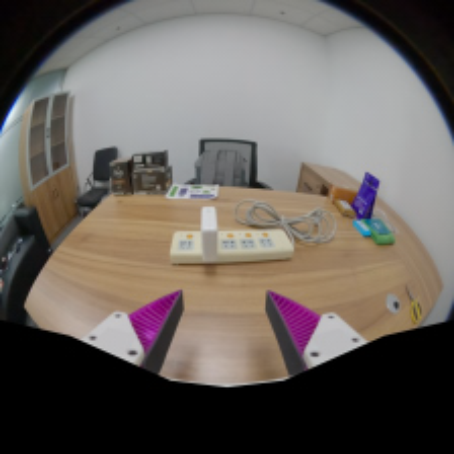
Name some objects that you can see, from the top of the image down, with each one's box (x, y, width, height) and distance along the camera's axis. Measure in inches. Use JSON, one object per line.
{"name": "black office chair", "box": [186, 138, 86, 53], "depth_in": 46.5}
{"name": "black office chair", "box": [77, 148, 41, 69], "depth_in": 59.9}
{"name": "gray backpack", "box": [195, 150, 54, 36], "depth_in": 41.8}
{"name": "black cardboard box", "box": [132, 150, 36, 20], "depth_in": 22.3}
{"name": "black cardboard box", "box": [109, 158, 25, 37], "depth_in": 22.4}
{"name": "wooden cabinet", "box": [296, 162, 63, 35], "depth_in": 43.9}
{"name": "black cardboard box", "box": [132, 166, 40, 29], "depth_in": 23.9}
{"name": "purple snack bag", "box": [353, 172, 26, 47], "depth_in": 21.9}
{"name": "coiled white cable", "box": [235, 199, 101, 46], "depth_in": 20.2}
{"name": "white plug adapter", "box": [201, 207, 16, 56], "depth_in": 12.6}
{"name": "white power strip", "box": [170, 231, 124, 32], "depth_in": 14.2}

